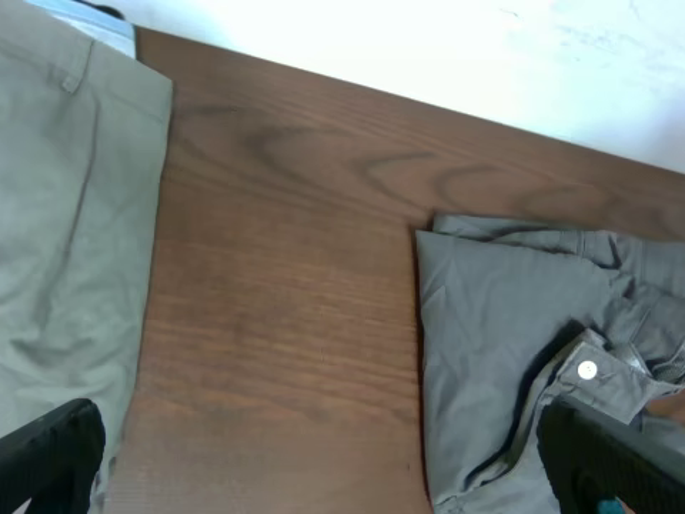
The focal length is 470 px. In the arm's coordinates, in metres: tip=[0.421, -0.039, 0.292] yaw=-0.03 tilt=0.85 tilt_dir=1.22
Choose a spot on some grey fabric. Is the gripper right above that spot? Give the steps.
Grey fabric: pixel (550, 299)
Spot straight below the gripper: (191, 418)
Offset right in the image ≈ 0.337 m
Offset up in the image ≈ 0.119 m
Image right, in the arm's axes = (cos(yaw), sin(yaw)) = (cos(-0.03), sin(-0.03)) = (1.000, -0.030)
Image up, in the arm's axes = (-sin(yaw), cos(yaw)) = (0.030, 1.000)
Move = offset right × image right + offset up × image up = 0.337 × (1.000, -0.030) + 0.119 × (0.030, 1.000) = (0.341, 0.109) m
Goal = tip + move = (0.421, -0.039) + (0.341, 0.109) = (0.762, 0.070) m
Distance to move = √(0.341² + 0.109²) = 0.358 m
Lined up (within 0.02 m)? 0.358 ≥ 0.02, so no
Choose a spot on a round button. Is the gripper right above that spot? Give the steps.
Round button: pixel (587, 369)
Spot straight below the gripper: (191, 418)
Offset right in the image ≈ 0.344 m
Offset up in the image ≈ 0.047 m
Image right, in the arm's axes = (cos(yaw), sin(yaw)) = (cos(-0.03), sin(-0.03)) = (1.000, -0.030)
Image up, in the arm's axes = (-sin(yaw), cos(yaw)) = (0.030, 1.000)
Move = offset right × image right + offset up × image up = 0.344 × (1.000, -0.030) + 0.047 × (0.030, 1.000) = (0.345, 0.037) m
Goal = tip + move = (0.421, -0.039) + (0.345, 0.037) = (0.766, -0.002) m
Distance to move = √(0.345² + 0.037²) = 0.347 m
Lined up (within 0.02 m)? 0.347 ≥ 0.02, so no
